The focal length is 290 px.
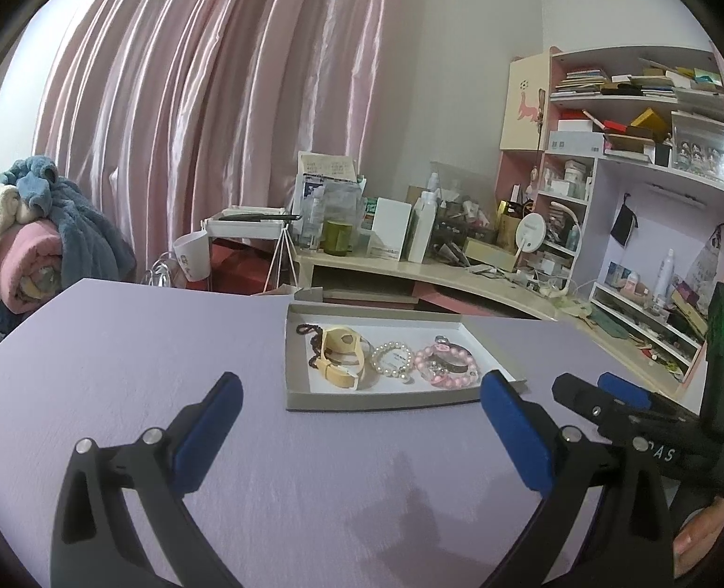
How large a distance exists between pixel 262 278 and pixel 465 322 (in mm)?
531

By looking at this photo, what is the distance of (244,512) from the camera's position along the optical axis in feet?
0.48

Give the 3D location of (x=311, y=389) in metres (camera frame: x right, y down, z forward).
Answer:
(-0.054, 0.102, 0.293)

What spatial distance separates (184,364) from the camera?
0.28m

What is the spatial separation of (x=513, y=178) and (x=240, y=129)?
127.6cm

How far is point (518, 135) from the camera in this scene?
3.446 feet

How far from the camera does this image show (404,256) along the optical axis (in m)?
0.96

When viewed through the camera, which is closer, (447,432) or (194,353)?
(447,432)

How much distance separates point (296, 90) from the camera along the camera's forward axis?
2.957 ft

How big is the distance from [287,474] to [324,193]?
0.76 m

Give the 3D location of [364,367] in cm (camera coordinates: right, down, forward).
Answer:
(0.3, 8.9, 33.9)

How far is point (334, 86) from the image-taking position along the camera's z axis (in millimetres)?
920

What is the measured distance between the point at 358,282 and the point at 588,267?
2.909ft

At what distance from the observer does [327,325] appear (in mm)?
422

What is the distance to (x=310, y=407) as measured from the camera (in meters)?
0.26

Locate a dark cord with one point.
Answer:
(315, 345)

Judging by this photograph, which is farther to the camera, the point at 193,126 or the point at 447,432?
the point at 193,126

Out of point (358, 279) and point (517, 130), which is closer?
point (358, 279)
